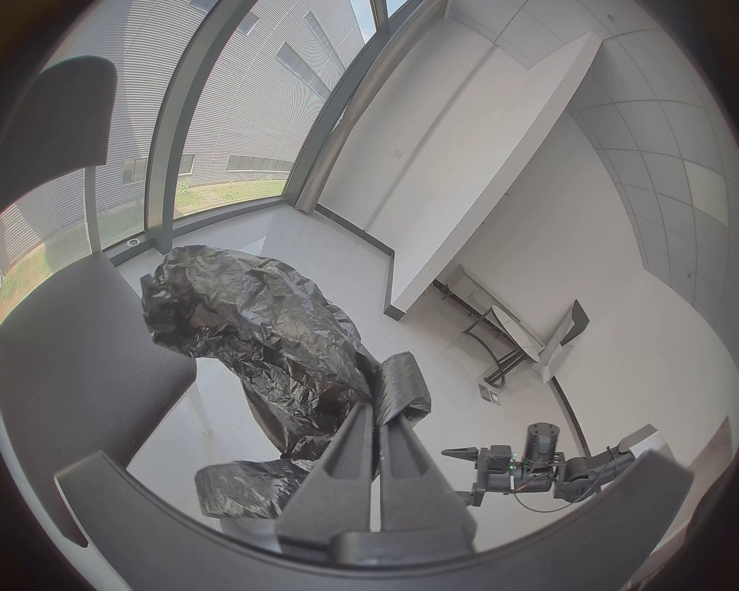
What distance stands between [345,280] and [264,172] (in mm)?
1180

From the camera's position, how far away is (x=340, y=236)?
2052 millimetres

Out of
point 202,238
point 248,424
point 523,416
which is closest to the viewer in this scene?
point 248,424

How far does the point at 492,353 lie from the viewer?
1.97 m

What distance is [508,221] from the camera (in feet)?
6.27

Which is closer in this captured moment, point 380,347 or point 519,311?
point 380,347

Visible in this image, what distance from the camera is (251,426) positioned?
20.38 inches

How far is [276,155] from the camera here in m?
1.40

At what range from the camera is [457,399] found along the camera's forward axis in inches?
45.27

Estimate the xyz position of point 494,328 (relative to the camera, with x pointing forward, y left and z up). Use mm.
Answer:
(2482, -1731, -444)

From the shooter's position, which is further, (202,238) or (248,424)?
(202,238)

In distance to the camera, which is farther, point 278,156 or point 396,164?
point 396,164

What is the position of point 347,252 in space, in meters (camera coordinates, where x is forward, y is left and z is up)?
(1.881, 0.207, 0.428)

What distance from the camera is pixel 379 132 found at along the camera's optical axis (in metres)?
1.78

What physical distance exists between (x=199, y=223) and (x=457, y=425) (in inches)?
76.63

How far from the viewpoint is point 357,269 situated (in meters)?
1.73

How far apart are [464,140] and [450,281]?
1644mm

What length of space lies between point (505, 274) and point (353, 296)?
199.5cm

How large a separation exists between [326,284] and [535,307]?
2816 millimetres

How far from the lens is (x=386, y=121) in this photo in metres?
1.70

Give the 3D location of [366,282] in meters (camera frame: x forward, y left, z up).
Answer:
(1.630, 0.026, 0.117)

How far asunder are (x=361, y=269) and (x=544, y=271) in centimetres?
236.4

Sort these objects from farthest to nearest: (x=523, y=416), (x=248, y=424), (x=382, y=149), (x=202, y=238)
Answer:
(x=382, y=149) > (x=523, y=416) > (x=202, y=238) > (x=248, y=424)
